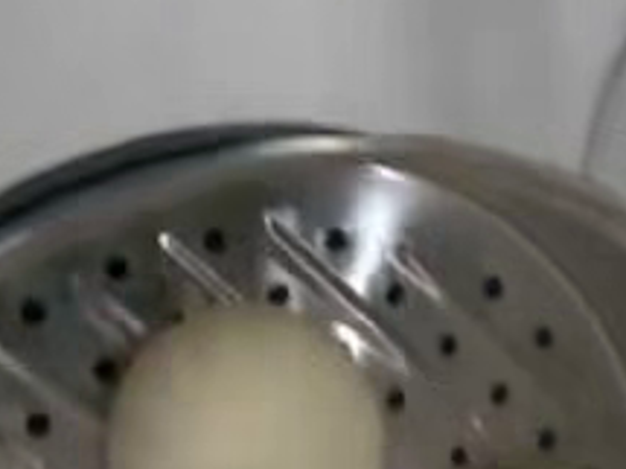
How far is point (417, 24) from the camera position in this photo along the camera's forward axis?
17.57 inches

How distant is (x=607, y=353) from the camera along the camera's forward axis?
31.2cm

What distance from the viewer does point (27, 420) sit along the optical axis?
25.2 centimetres

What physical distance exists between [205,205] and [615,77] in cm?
28.9

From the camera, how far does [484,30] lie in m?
0.457

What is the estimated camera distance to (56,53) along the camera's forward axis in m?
0.393

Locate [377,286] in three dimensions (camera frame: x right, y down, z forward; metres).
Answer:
(0.018, 0.016, 0.282)

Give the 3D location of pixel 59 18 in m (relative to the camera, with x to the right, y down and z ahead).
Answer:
(-0.103, -0.087, 0.393)

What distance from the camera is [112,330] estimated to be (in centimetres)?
25.7

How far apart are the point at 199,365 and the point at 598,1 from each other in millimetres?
318

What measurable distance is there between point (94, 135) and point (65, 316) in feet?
0.536

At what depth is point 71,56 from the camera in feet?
1.297

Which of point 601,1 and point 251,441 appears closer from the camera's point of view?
point 251,441

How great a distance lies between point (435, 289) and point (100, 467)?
0.111 meters

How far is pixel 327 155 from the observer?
20.3cm

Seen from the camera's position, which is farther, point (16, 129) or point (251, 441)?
point (16, 129)

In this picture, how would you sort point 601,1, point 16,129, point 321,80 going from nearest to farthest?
point 16,129
point 321,80
point 601,1

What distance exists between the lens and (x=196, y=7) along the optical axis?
0.412 m

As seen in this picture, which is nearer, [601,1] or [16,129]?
[16,129]

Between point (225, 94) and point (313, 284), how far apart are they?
0.546ft

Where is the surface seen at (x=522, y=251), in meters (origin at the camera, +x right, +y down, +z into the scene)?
(0.064, 0.006, 0.297)

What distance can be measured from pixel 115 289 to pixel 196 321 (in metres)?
0.024

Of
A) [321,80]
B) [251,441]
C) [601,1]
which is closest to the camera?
[251,441]
